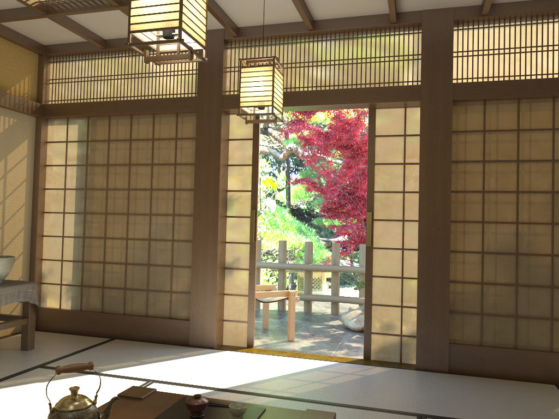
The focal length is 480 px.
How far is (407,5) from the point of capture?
3.99 metres

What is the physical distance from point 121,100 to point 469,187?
3.45 metres

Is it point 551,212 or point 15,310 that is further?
point 15,310

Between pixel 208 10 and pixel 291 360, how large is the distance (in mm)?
3011

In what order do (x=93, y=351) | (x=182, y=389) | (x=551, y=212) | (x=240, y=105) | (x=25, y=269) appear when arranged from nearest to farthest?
1. (x=240, y=105)
2. (x=182, y=389)
3. (x=551, y=212)
4. (x=93, y=351)
5. (x=25, y=269)

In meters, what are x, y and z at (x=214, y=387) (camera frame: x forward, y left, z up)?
(3.40, 0.45, -1.25)

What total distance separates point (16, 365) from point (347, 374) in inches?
102

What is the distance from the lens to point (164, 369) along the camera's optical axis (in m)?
3.80

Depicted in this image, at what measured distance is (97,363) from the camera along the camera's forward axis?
12.8ft

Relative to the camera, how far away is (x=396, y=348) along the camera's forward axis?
4.22 meters

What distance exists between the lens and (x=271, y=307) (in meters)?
7.98

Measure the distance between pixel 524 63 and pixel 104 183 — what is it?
13.2 ft

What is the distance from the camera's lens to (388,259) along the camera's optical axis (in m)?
4.26

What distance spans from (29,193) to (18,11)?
5.92 ft

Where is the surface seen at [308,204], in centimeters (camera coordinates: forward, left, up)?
(1060, -64, 11)

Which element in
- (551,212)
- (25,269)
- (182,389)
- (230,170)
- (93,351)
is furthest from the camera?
(25,269)

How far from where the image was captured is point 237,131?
4.70 meters

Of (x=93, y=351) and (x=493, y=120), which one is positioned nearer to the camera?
(x=493, y=120)

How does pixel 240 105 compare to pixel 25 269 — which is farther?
pixel 25 269

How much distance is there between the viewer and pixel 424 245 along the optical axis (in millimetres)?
3991

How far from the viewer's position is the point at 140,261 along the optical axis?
4.81m

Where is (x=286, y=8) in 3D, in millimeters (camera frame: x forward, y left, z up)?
(4104, -58, 1706)

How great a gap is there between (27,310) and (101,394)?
1488mm
